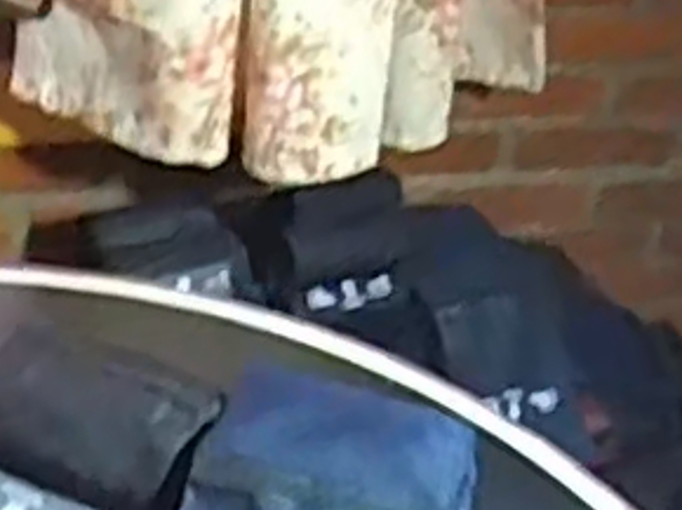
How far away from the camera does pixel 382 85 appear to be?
1.332 meters

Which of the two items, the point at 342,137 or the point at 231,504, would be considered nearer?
the point at 231,504

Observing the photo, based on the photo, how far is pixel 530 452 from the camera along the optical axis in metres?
0.943

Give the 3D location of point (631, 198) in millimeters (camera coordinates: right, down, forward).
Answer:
(371, -70, 1833)

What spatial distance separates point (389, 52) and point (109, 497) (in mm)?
668

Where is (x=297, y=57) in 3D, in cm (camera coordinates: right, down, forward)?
(-4.0, -17.6, 125.5)

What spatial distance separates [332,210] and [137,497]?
65.5cm

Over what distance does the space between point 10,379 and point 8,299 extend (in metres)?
0.334

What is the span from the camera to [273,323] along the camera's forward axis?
40.76 inches

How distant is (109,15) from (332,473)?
2.044ft

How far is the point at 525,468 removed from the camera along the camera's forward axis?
3.012ft

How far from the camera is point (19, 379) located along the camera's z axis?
2.613 feet

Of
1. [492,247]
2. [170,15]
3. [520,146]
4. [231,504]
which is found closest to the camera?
[231,504]

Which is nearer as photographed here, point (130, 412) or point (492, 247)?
point (130, 412)

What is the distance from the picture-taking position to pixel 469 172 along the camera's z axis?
168.1 centimetres

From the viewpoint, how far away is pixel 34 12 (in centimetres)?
127.4

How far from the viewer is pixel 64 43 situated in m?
1.293

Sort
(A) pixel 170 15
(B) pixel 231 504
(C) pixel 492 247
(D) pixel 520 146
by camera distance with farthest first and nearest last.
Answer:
(D) pixel 520 146 > (C) pixel 492 247 > (A) pixel 170 15 > (B) pixel 231 504

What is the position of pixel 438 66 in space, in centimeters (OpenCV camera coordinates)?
(9.2, -18.0, 136.3)

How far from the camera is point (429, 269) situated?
143.5cm

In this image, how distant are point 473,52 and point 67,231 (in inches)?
18.91

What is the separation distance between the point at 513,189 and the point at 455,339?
15.08 inches

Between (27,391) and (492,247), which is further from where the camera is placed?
(492,247)
